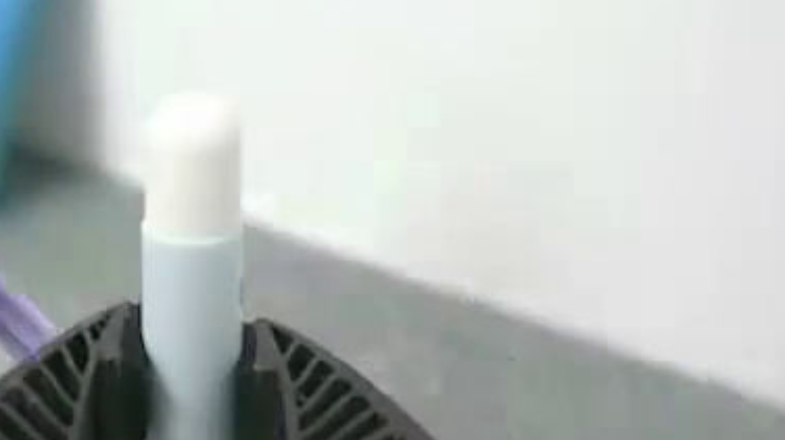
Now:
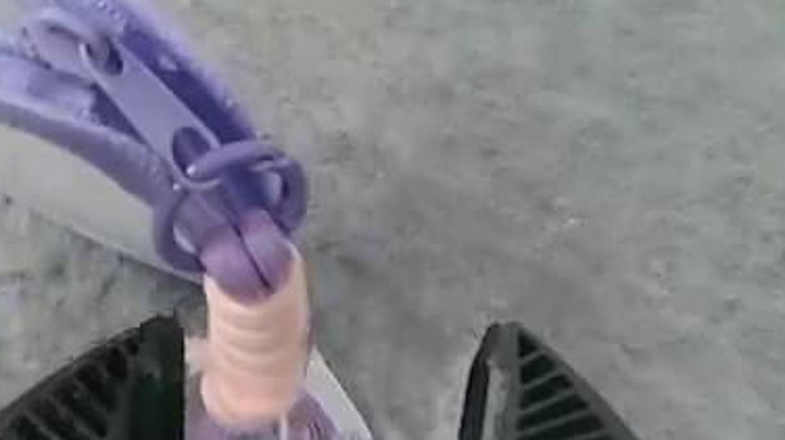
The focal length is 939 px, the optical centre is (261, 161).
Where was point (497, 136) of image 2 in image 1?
out of view
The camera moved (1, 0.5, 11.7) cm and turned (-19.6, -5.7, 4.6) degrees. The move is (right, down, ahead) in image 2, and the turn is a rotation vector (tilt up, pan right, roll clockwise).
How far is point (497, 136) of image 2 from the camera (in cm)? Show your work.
Same point in image 1: out of view, so can't triangulate
Estimated depth ≈ 34.0 cm
